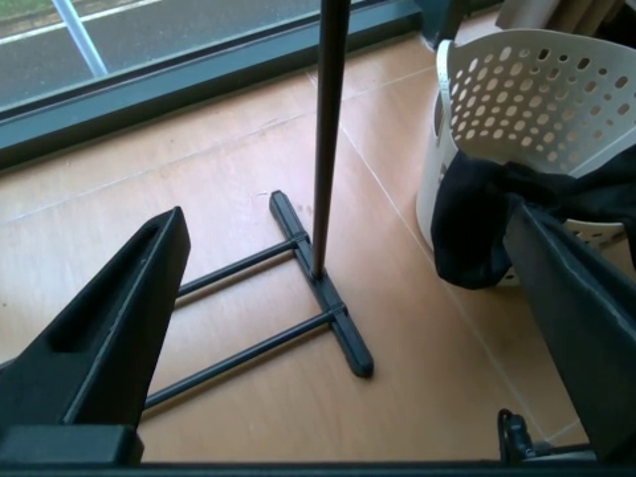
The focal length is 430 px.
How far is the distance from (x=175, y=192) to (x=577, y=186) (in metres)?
0.743

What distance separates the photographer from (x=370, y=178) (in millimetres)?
935

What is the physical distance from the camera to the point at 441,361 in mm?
771

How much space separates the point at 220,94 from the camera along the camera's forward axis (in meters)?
1.000

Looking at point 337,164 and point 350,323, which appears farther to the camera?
point 337,164

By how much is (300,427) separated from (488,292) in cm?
43.0

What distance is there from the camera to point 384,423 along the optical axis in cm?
72.2

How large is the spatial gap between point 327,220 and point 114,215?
1.646 feet

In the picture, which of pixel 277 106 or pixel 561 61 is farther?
pixel 277 106

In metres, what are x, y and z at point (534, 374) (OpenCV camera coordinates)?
(0.385, 0.242, 0.766)

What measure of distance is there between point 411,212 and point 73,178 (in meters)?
0.711

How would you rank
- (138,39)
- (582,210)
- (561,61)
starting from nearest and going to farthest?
1. (582,210)
2. (561,61)
3. (138,39)

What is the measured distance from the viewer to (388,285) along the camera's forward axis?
2.727 ft

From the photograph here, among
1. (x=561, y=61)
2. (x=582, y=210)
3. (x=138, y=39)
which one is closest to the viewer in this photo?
(x=582, y=210)

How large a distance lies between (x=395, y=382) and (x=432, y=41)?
33.23 inches

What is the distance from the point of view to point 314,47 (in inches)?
39.60

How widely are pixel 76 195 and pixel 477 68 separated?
31.96 inches

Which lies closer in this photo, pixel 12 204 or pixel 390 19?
pixel 12 204

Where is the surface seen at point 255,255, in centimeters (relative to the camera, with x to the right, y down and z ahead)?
(-12.0, 3.0, 82.4)

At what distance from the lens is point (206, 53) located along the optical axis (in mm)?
979

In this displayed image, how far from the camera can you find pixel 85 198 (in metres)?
0.884

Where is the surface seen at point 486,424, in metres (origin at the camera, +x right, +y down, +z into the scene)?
(0.284, 0.314, 0.725)

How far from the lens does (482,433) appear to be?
71.8 centimetres
